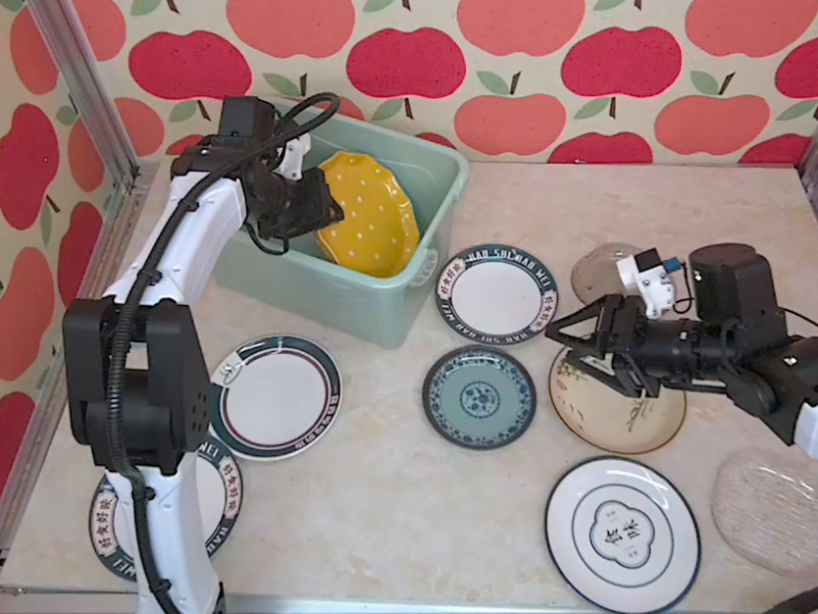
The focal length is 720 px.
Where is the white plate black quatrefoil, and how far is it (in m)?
(622, 533), 0.846 m
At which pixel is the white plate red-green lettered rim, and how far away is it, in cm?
(487, 294), 107.4 cm
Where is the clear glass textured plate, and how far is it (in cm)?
(775, 512), 86.9 cm
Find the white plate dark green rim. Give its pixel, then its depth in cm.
(285, 394), 95.4 cm
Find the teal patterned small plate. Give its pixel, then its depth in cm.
(480, 397), 96.0 cm
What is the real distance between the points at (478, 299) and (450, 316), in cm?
5.9
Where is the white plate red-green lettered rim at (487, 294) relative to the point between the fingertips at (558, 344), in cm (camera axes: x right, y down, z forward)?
-5.2, -3.0, 29.9
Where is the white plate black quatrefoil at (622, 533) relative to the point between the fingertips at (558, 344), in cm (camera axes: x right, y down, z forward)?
8.8, 23.2, 7.1
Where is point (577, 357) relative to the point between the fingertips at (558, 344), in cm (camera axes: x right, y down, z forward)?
2.2, 1.6, 1.1
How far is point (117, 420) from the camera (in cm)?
49.1
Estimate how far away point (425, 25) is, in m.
1.070
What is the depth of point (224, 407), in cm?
94.5
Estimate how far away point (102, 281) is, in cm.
112.1
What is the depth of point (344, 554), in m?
0.837
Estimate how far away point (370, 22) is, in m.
1.069
